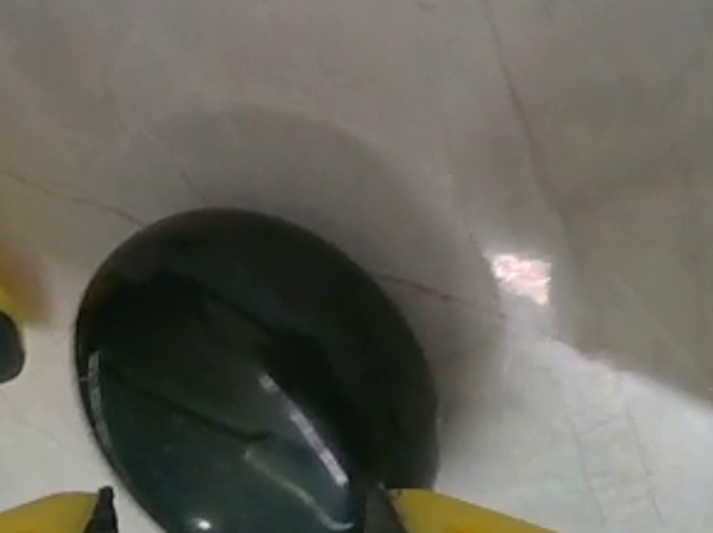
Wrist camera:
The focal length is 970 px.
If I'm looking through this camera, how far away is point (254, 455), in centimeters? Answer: about 11 cm
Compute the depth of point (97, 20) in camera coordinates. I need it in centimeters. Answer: about 12 cm
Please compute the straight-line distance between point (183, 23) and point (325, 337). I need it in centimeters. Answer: about 4 cm
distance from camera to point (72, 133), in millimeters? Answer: about 131 mm
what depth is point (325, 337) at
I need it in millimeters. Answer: about 106 mm
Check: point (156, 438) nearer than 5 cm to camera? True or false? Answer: false
